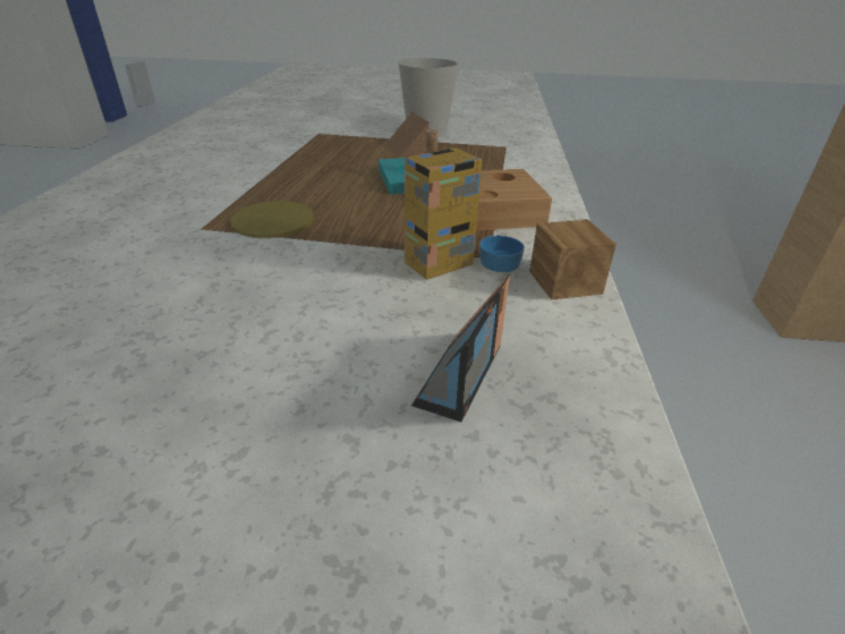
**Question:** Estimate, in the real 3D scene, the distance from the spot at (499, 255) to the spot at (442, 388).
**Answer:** about 18.5 cm

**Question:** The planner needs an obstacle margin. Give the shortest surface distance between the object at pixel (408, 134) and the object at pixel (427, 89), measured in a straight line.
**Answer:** about 2.0 cm

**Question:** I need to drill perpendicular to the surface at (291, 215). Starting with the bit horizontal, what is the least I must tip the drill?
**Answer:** about 90°

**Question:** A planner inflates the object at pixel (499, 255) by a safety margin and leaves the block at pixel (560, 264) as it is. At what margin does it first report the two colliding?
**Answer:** about 0.9 cm

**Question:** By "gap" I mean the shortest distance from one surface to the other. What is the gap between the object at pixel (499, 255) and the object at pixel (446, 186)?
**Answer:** about 0.6 cm

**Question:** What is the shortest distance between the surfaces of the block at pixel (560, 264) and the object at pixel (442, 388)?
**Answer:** about 8.1 cm

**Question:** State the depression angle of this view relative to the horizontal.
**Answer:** about 35°

